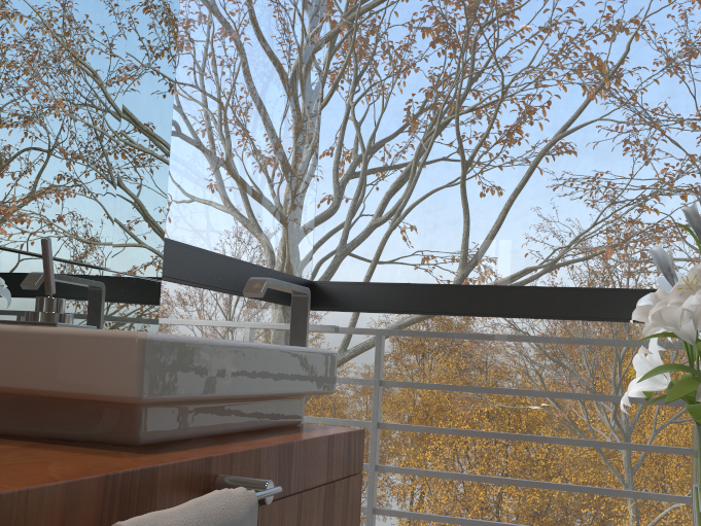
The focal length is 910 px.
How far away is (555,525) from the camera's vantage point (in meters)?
51.8

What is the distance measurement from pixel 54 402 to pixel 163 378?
0.62 feet

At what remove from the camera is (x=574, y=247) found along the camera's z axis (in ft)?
46.3

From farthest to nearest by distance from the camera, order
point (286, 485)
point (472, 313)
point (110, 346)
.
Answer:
point (472, 313) → point (286, 485) → point (110, 346)

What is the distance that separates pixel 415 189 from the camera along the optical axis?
17.0ft

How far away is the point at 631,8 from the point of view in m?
4.77

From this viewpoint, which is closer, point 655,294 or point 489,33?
point 655,294

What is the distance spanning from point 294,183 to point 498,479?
7540 mm

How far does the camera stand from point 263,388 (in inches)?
56.1

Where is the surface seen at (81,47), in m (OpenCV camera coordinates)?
(-0.48, -0.38, 1.61)

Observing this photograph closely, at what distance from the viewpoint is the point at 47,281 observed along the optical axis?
1.18 m

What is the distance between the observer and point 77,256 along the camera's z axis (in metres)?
1.60

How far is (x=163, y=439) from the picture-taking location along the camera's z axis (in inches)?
48.1

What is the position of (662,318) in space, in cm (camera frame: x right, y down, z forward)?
(69, 13, 209)

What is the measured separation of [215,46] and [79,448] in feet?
11.6

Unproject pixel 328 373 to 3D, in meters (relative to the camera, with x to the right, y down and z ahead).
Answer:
(-0.04, 0.21, 1.73)

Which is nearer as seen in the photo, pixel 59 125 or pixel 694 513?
pixel 59 125

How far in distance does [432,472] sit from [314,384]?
17.8 ft

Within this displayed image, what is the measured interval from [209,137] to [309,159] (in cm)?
355

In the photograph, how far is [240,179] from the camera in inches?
502

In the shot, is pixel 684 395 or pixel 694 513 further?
pixel 694 513

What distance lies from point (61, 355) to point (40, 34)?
25.4 inches

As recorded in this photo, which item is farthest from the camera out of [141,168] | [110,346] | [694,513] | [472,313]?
[472,313]
